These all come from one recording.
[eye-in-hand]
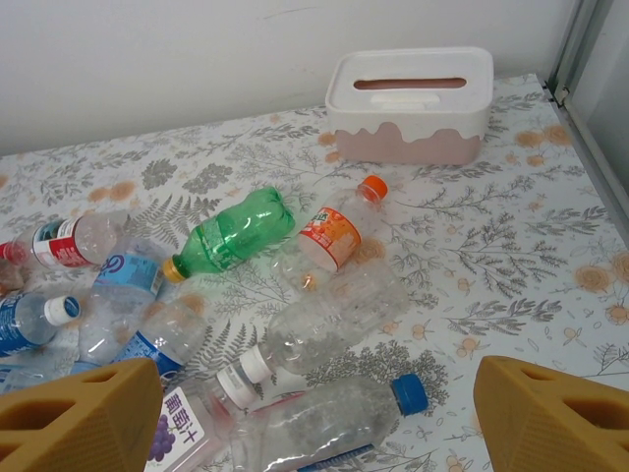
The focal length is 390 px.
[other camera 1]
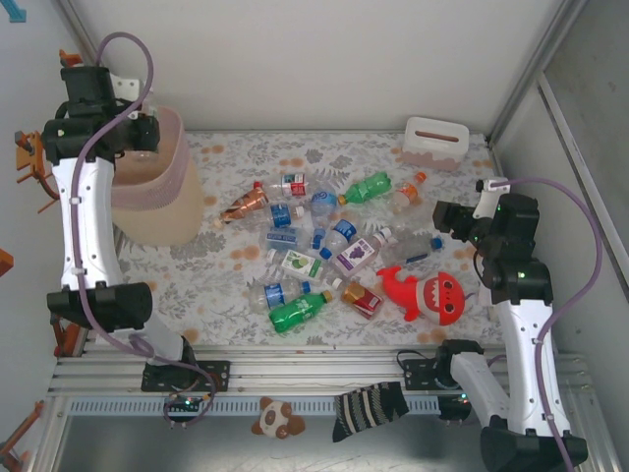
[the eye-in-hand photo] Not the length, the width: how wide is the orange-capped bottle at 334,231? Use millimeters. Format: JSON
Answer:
{"result_mm": 53}
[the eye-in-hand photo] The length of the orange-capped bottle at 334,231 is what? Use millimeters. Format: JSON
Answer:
{"result_mm": 156}
